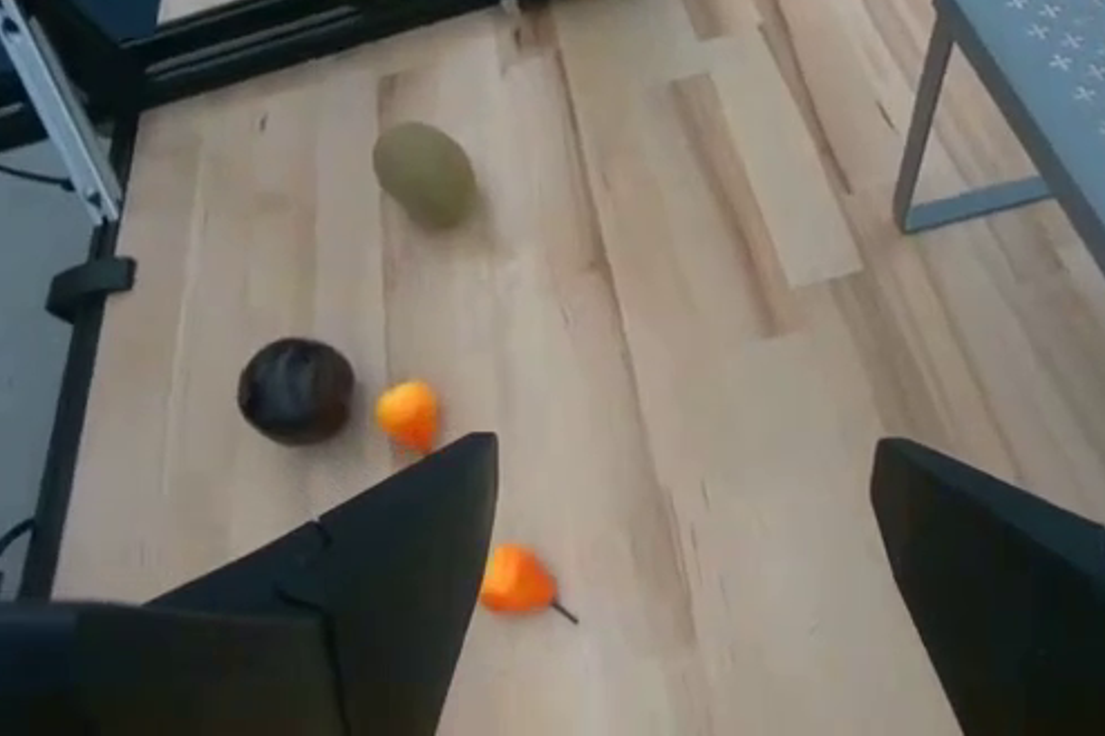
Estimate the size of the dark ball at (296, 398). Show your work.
Physical size ≈ 5.5 cm
Edge pixels: (296, 338), (296, 444)
Apparent size = 444 - 338 = 106 px
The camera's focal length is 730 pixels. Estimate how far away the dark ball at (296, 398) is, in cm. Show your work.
Distance = focal length * physical size / apparent size = 730 * 5.5 / 106 = 37.9 cm
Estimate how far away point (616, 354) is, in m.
0.396
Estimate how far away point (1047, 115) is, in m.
0.236
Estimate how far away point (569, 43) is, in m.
0.518
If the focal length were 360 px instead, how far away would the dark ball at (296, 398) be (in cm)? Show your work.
Distance = focal length * physical size / apparent size = 360 * 5.5 / 106 = 18.7 cm
